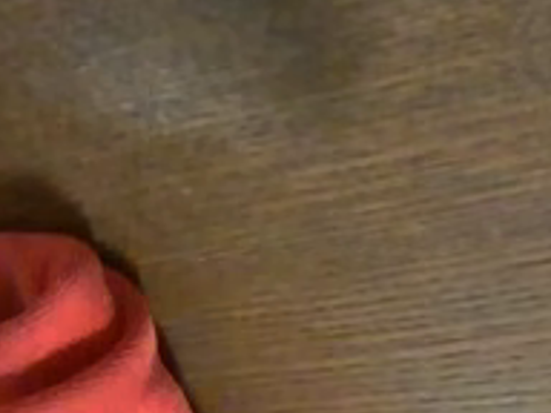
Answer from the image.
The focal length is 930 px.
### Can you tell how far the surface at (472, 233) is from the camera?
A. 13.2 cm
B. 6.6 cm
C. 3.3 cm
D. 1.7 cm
A. 13.2 cm

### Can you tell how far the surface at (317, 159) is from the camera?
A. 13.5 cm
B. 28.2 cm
A. 13.5 cm

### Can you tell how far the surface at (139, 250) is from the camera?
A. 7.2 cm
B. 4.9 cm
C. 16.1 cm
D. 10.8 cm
C. 16.1 cm

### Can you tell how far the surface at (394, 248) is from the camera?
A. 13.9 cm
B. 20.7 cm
A. 13.9 cm

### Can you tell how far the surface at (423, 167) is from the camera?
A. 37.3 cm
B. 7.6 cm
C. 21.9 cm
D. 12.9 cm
D. 12.9 cm

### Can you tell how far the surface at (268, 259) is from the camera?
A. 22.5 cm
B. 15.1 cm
B. 15.1 cm

